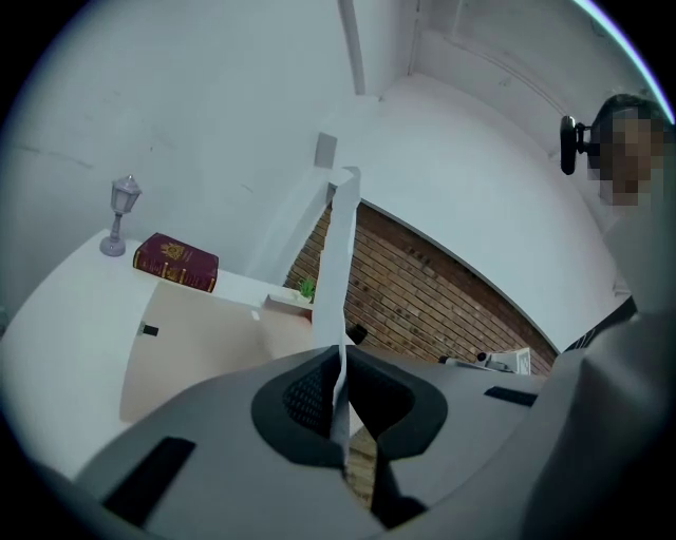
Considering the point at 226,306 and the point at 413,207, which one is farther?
the point at 413,207

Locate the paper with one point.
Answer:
[336,265]

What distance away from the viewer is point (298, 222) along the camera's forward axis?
101.3cm

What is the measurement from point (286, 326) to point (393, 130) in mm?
1374

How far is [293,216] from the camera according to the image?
101.5 centimetres

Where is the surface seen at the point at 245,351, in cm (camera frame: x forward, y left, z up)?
(28.6, 19.4, -17.3)

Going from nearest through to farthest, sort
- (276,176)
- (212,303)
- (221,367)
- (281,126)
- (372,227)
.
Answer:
1. (221,367)
2. (212,303)
3. (281,126)
4. (276,176)
5. (372,227)

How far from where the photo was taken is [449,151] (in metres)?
0.82

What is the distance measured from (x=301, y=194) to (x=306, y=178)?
0.12 meters

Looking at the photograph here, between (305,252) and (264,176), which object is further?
(305,252)

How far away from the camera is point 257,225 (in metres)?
0.89

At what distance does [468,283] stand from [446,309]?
256 millimetres

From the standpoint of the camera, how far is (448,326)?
995 millimetres

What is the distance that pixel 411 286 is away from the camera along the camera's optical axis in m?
1.06

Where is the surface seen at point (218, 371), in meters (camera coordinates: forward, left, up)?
(0.206, 0.205, -0.175)

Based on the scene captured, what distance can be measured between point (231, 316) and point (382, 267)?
957 millimetres

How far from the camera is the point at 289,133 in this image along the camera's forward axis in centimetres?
66.5

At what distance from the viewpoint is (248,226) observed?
0.84m
